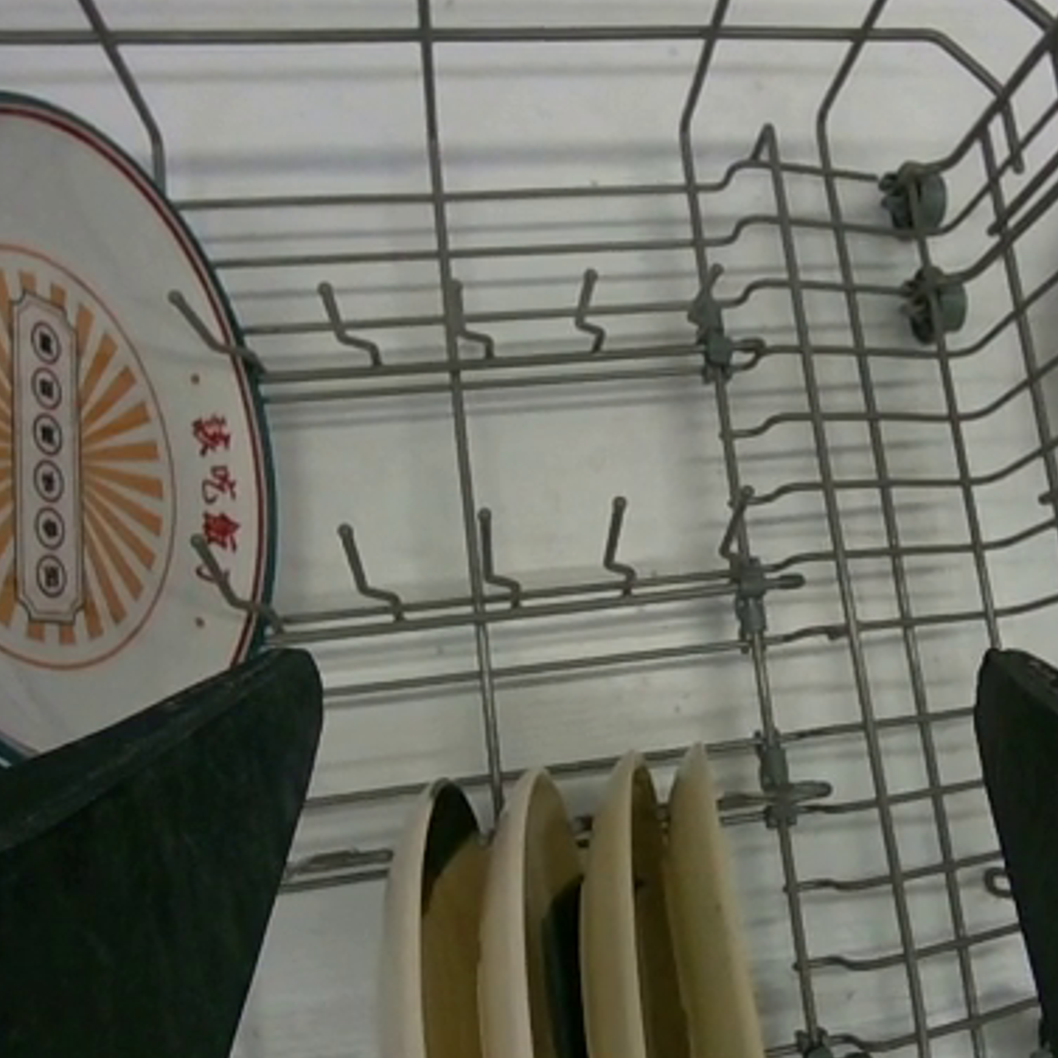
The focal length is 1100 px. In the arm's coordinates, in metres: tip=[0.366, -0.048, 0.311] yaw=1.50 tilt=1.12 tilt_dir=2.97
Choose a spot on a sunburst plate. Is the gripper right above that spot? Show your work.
Sunburst plate: pixel (40, 425)
Where the gripper would land: (523, 761)
Offset right in the picture ≈ -0.148 m
Offset up in the picture ≈ 0.090 m
Picture right, in the arm's axes = (cos(yaw), sin(yaw)) = (cos(1.50), sin(1.50)) = (0.071, 0.997)
Picture up, in the arm's axes = (-sin(yaw), cos(yaw)) = (-0.997, 0.071)
Move = offset right × picture right + offset up × picture up = -0.148 × (0.071, 0.997) + 0.090 × (-0.997, 0.071) = (-0.100, -0.141) m
New position = tip + move = (0.366, -0.048) + (-0.100, -0.141) = (0.266, -0.189) m
Length of the move = √((-0.100)² + (-0.141)²) = 0.173 m
Lined up (within 0.02 m)? 0.173 ≥ 0.02, so no
